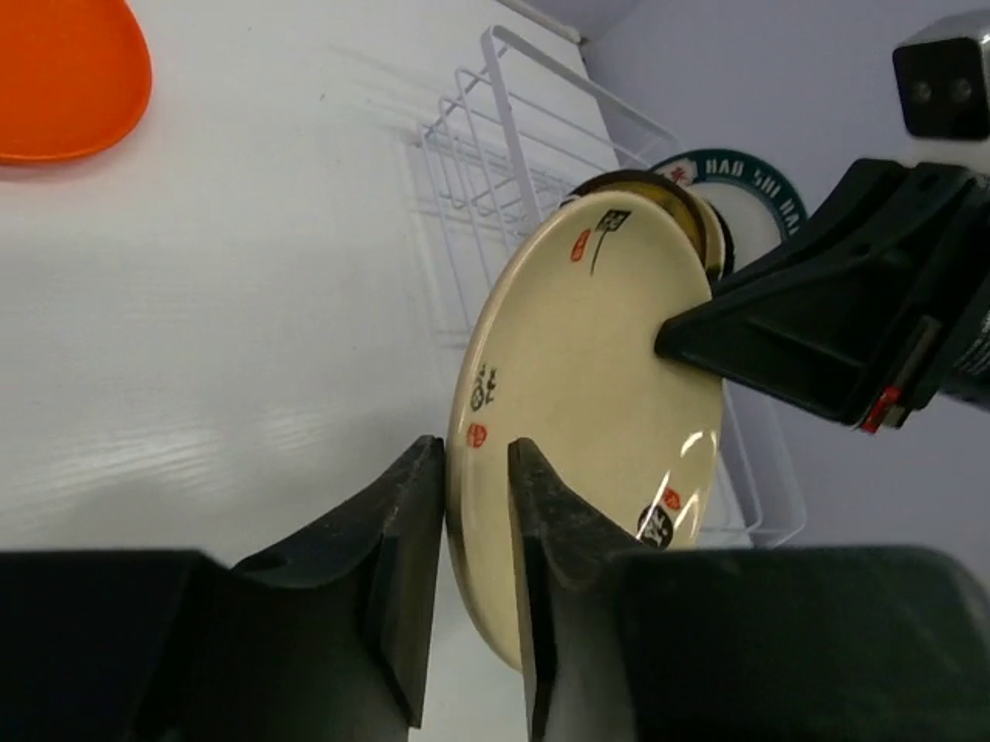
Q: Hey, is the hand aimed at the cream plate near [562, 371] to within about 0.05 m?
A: yes
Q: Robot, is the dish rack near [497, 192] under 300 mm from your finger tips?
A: no
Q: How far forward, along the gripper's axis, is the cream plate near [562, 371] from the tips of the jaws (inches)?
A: 1.6 in
